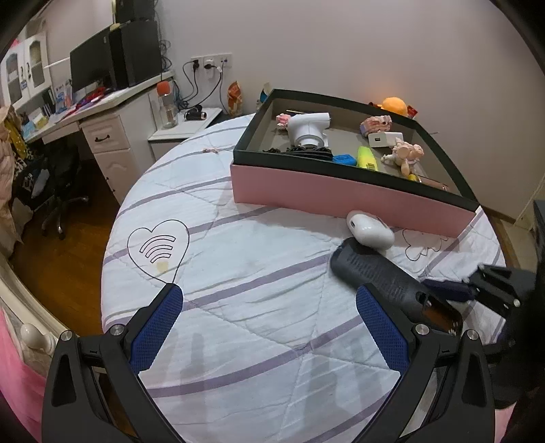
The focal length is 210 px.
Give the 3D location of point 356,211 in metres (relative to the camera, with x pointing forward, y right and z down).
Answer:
(0.187, 0.085, -0.012)

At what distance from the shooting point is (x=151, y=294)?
14.0 cm

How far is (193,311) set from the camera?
0.443ft

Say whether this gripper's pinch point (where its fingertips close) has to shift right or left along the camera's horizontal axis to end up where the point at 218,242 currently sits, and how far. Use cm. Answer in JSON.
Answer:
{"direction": "left", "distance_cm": 4.1}

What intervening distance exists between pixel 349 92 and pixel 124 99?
44.48 inches

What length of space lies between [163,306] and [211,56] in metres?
1.26

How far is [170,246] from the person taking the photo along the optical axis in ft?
0.56

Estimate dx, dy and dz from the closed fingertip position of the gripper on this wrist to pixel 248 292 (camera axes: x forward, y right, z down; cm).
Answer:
(1.7, -1.3, 1.5)

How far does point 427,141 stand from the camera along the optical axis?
257 millimetres

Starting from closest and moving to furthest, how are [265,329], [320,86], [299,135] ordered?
[265,329] < [299,135] < [320,86]

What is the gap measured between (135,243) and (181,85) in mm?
1247

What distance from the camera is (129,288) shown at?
142 millimetres

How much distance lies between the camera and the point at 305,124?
23.7cm

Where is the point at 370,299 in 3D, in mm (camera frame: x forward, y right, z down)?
(91, 52, 37)

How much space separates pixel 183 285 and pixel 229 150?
0.634ft

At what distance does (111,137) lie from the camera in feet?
2.33

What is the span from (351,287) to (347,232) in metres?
0.06

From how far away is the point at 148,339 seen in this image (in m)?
0.07

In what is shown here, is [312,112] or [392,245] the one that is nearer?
[392,245]

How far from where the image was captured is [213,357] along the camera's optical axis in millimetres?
115

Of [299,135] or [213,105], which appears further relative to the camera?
[213,105]

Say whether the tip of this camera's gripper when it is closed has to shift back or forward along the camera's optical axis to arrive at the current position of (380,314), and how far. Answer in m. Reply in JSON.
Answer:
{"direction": "back", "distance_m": 0.051}

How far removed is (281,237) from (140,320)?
0.436ft

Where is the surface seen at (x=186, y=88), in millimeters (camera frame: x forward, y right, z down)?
(1007, -489, -817)

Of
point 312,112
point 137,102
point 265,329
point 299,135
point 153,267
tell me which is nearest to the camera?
point 265,329

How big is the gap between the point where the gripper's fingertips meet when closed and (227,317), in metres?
0.04

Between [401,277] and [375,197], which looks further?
[375,197]
